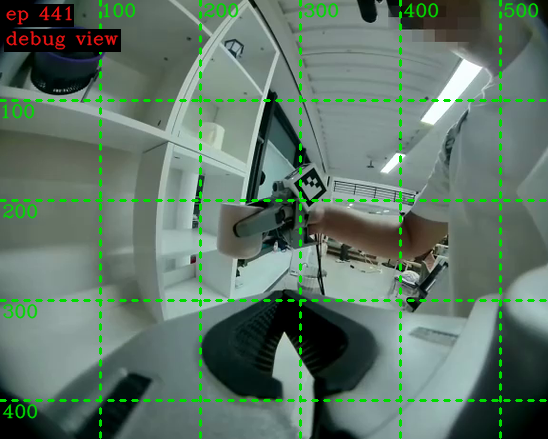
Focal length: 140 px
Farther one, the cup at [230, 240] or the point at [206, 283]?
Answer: The point at [206, 283]
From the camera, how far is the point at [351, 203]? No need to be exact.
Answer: 16 ft
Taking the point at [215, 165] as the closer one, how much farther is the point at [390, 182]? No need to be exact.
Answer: 13 ft
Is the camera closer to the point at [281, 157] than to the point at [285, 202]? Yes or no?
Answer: No
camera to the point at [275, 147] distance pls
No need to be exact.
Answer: 7 ft
